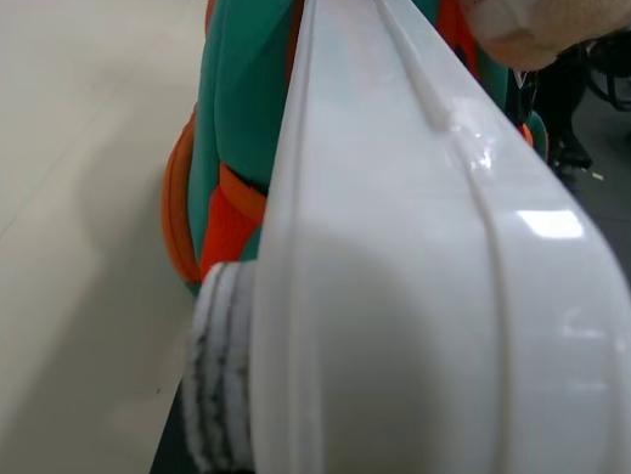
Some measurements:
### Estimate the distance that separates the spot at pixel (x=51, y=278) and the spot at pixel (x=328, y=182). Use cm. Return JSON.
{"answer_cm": 28.0}

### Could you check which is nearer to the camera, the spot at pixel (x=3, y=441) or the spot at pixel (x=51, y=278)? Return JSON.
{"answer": "spot at pixel (x=3, y=441)"}

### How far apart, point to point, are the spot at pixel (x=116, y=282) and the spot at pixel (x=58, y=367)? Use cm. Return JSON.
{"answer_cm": 6.2}

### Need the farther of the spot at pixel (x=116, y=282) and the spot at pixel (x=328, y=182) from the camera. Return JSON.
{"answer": "spot at pixel (x=116, y=282)"}

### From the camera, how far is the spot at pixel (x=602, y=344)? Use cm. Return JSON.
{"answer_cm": 6.0}

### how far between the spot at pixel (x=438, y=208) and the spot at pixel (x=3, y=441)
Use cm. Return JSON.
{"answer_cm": 25.2}

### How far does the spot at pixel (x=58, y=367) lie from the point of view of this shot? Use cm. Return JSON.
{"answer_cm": 26.0}

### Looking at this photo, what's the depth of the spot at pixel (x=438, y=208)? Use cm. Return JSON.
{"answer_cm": 7.5}

